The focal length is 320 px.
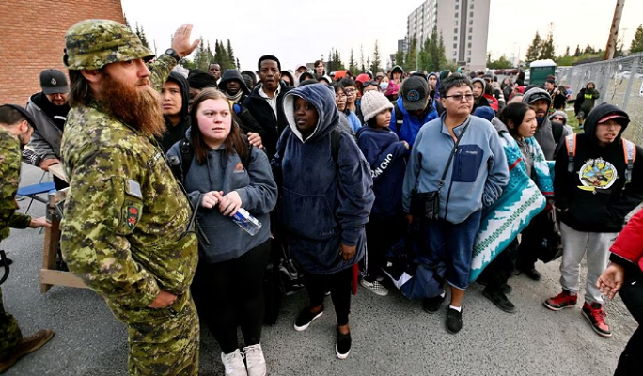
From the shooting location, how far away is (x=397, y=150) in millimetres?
2979

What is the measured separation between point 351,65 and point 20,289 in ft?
189

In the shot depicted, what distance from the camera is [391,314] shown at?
296cm

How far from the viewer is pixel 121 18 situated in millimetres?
12547

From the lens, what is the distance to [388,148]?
9.73ft

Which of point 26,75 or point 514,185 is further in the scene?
point 26,75

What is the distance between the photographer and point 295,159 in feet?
7.82

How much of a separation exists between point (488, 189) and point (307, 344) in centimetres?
197

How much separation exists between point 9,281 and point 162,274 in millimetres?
3447

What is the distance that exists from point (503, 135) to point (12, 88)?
13436mm

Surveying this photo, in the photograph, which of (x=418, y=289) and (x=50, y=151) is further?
(x=50, y=151)

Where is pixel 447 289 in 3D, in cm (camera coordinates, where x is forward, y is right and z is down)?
(335, 131, 105)

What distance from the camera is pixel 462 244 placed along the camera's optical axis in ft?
9.07

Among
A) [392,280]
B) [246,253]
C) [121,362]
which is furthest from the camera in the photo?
[392,280]

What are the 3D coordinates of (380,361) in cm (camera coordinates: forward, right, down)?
(243, 44, 131)

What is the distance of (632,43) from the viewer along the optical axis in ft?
127

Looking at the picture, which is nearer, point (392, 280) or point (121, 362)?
point (121, 362)

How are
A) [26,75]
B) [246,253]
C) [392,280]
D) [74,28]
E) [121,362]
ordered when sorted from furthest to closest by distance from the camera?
1. [26,75]
2. [392,280]
3. [121,362]
4. [246,253]
5. [74,28]

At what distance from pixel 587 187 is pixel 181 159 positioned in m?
3.18

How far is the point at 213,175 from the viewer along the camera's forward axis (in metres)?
2.05

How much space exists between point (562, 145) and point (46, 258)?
4.98 meters

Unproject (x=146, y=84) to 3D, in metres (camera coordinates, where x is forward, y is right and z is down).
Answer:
(1.51, -0.82, -0.49)

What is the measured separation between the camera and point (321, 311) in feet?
9.75
